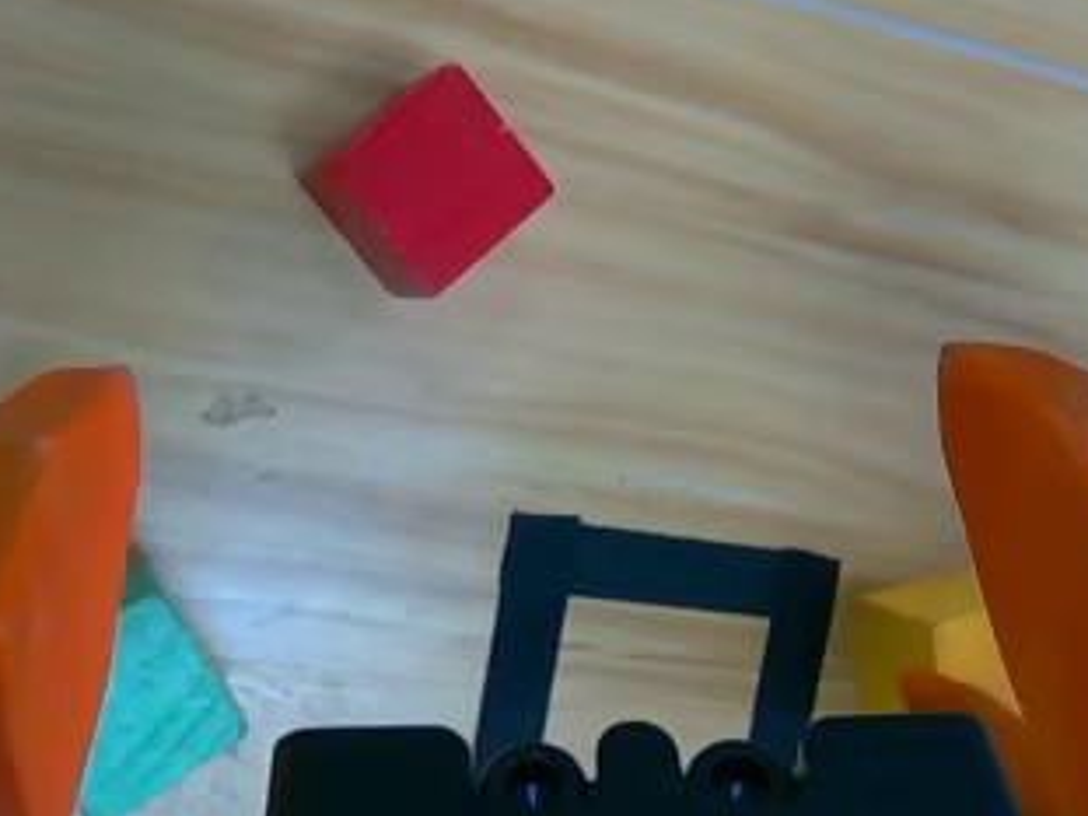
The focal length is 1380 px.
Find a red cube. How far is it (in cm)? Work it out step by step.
Pixel: (432, 176)
Edges: (371, 113), (487, 257)
Apparent size = √((487 - 371)² + (257 - 113)²) = 185 px
Real size ≈ 4.3 cm
Distance = focal length · real size / apparent size = 1380 · 4.3 / 185 = 32.1 cm
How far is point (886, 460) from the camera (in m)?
0.401
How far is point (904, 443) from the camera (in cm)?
40.3
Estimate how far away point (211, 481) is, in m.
0.346
